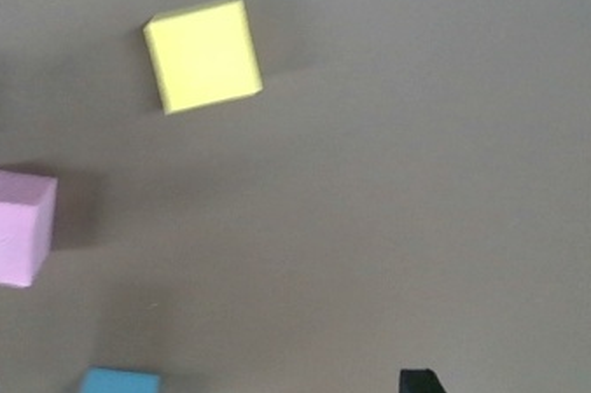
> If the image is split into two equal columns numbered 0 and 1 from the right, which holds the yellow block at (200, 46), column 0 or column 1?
Column 1.
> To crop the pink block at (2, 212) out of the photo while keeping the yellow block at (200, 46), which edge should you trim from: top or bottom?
Bottom.
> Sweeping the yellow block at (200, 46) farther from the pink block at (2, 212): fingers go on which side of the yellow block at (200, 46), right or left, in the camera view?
Left.
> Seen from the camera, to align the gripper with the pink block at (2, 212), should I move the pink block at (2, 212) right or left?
Right.
